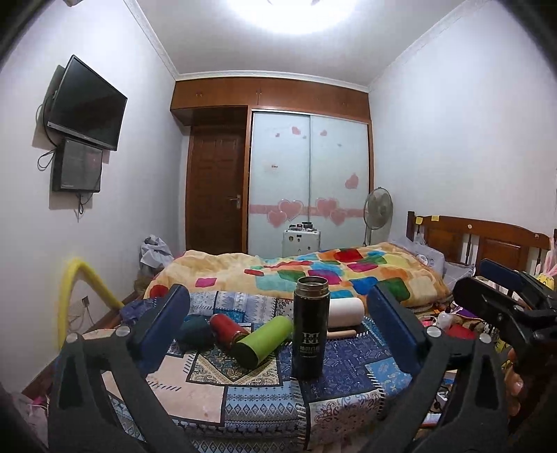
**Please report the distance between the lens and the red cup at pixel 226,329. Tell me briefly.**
Along the camera's viewing axis, the red cup at pixel 226,329 is 44.2 centimeters out.

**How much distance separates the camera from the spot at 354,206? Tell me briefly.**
The distance from the camera to the spot at 354,206 is 250.1 centimeters.

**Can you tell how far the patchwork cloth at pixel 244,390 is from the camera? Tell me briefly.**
The distance between the lens and the patchwork cloth at pixel 244,390 is 30.1 centimeters.

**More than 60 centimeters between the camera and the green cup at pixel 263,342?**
nope

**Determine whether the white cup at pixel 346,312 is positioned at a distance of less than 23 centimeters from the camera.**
nope

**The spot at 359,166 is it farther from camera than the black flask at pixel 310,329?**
yep

